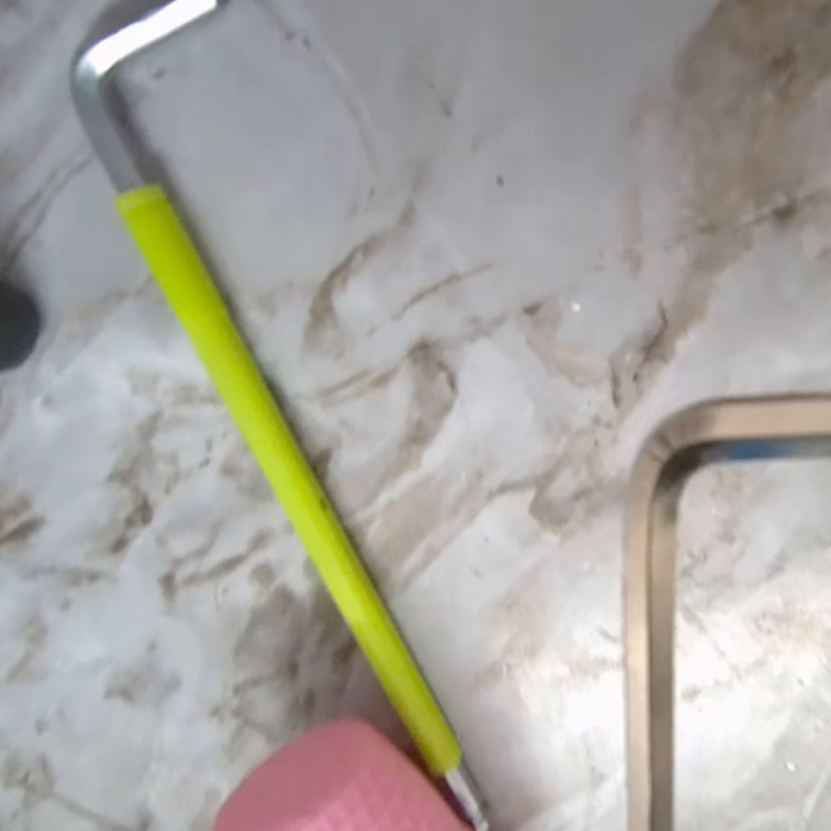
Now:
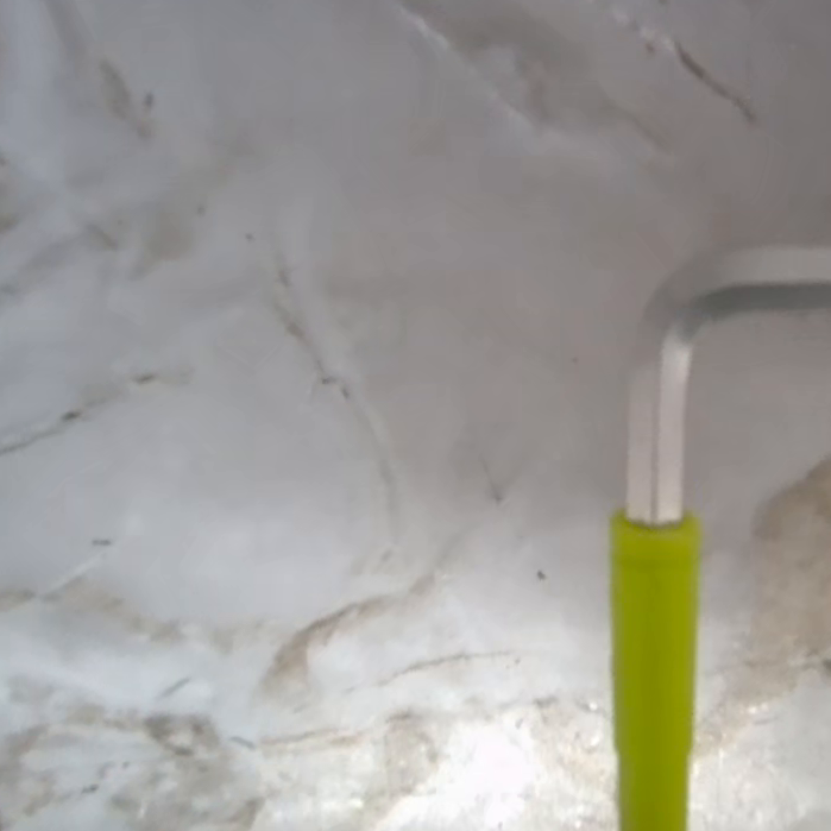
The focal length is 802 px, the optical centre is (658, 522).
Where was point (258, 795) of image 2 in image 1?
[326, 446]
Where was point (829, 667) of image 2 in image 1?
[779, 216]
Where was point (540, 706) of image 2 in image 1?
[529, 314]
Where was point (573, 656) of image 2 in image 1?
[546, 257]
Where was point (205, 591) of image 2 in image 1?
[244, 260]
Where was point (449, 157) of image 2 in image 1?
out of view
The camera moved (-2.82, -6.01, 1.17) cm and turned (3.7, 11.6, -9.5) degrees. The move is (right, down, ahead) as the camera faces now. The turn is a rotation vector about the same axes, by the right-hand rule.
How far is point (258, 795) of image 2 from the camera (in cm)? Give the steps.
Match in image 1: (326, 446)
Lens distortion: small, but non-square pixels can throw off triangulation
Estimated depth: about 13.3 cm
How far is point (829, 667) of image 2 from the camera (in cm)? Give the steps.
Match in image 1: (779, 216)
Lens distortion: small, but non-square pixels can throw off triangulation
Estimated depth: about 13.1 cm
